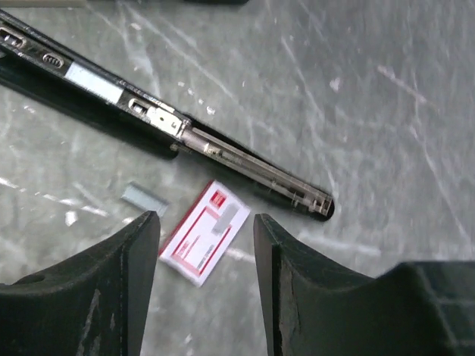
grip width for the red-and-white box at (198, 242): 4.0 cm
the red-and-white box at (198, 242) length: 6.9 cm
